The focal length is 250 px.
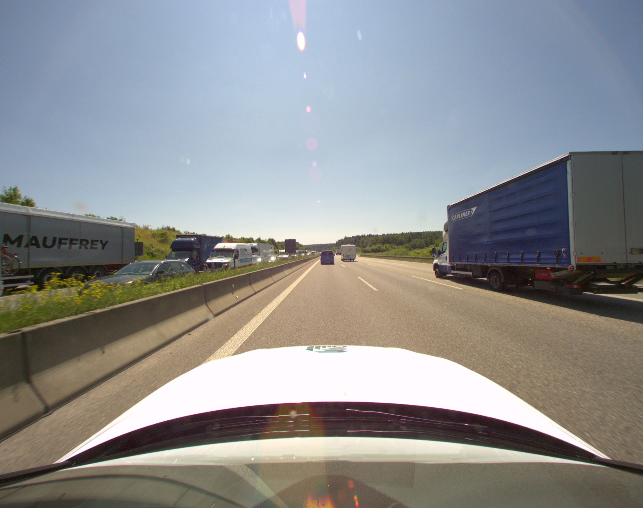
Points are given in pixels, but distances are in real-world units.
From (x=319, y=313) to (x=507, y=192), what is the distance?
773 centimetres

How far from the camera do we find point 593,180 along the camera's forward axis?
572cm

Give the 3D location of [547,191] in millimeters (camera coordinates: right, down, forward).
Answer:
(6363, -1734, 6906)

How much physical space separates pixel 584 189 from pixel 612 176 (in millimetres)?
650

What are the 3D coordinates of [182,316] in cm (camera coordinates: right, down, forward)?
(-276, 122, 490)

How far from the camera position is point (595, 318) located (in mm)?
5222

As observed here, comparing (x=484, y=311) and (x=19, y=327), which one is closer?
(x=19, y=327)

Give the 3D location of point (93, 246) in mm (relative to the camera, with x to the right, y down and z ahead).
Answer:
(-13765, -428, 14923)

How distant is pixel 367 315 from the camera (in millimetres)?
5814

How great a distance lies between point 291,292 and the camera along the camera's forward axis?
923cm

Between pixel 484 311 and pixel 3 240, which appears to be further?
pixel 3 240

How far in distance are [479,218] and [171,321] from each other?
11.0 meters

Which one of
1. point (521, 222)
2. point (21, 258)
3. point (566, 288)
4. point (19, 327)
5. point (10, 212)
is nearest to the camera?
point (19, 327)

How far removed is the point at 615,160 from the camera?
210 inches

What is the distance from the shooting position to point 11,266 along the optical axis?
334 inches

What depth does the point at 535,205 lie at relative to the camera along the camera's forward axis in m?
7.32

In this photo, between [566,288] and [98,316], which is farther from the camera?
[566,288]

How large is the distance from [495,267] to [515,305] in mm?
3111

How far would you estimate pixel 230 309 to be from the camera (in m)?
6.61

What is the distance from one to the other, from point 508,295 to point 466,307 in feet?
10.1

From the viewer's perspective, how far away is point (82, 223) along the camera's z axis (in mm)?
14272

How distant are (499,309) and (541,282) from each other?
3192 millimetres

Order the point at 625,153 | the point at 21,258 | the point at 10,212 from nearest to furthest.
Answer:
the point at 625,153 < the point at 21,258 < the point at 10,212
